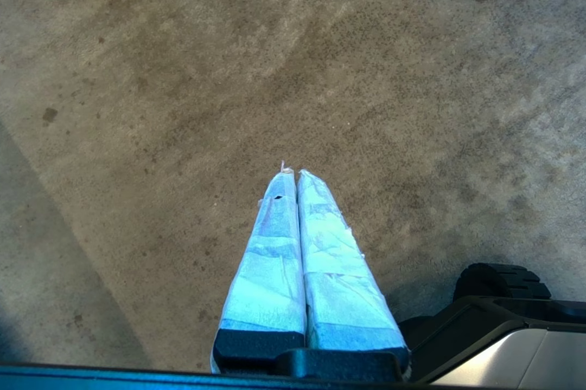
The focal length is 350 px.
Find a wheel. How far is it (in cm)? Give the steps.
Pixel: (506, 280)
Opposite edges: (457, 282), (539, 280)
Span in pixels = √((539 − 457)² + (282 − 280)²) = 82 px
Actual span ≈ 11.3 cm
Distance from the camera = focal length × actual span ÷ span in pixels = 350 × 11.3 ÷ 82 = 48.2 cm
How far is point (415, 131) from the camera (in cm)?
53.7
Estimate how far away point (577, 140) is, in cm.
53.6
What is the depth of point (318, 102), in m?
0.533
